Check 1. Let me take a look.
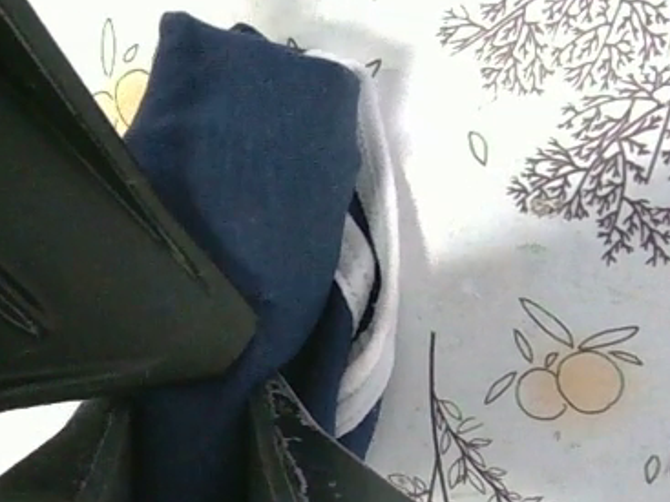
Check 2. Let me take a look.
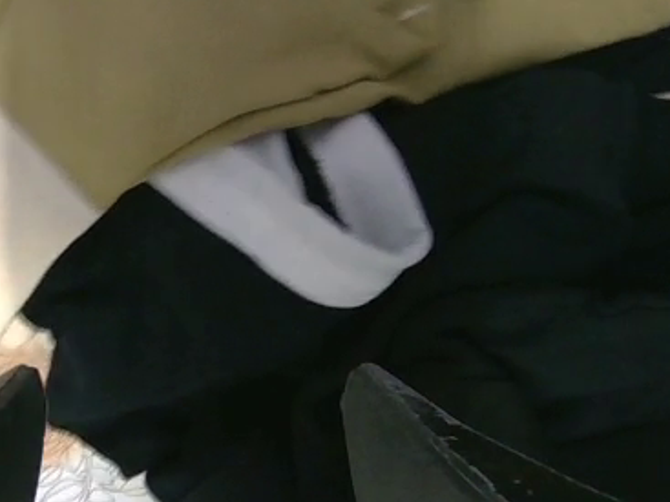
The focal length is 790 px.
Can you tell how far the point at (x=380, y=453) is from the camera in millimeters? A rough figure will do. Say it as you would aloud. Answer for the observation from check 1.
One hundred forty-seven millimetres.
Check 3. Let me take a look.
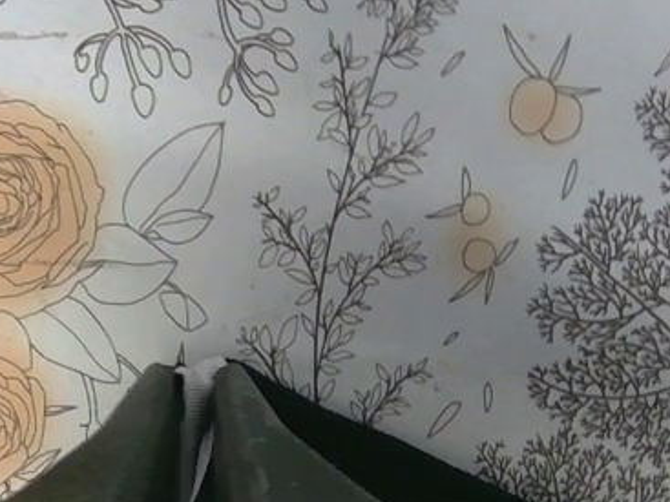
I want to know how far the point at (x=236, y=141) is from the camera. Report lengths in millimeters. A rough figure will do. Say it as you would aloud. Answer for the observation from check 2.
One hundred seventy-eight millimetres.
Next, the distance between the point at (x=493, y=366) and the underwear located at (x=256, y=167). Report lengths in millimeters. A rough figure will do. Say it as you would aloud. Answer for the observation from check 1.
Fifty-two millimetres.
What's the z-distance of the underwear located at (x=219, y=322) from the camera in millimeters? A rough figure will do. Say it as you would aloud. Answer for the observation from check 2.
One hundred eighty-five millimetres.
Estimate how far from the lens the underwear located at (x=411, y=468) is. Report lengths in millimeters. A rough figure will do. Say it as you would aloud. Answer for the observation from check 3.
One hundred fifty-nine millimetres.
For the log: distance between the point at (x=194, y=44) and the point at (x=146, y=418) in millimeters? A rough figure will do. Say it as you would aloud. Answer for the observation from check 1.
Fifty-nine millimetres.
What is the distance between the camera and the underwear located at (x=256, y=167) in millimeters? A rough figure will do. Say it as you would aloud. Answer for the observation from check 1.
One hundred twenty-one millimetres.
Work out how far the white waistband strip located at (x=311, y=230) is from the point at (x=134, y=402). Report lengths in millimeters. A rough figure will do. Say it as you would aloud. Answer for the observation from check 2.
Seventy millimetres.
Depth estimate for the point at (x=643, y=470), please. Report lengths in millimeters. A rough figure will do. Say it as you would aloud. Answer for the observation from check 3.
One hundred seventy-three millimetres.
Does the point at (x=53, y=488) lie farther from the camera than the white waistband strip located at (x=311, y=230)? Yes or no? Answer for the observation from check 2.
Yes.
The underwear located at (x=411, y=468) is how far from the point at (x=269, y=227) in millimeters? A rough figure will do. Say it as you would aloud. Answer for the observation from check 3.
Fifty-five millimetres.
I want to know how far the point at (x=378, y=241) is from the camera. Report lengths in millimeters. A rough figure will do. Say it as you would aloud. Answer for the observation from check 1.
One hundred forty millimetres.
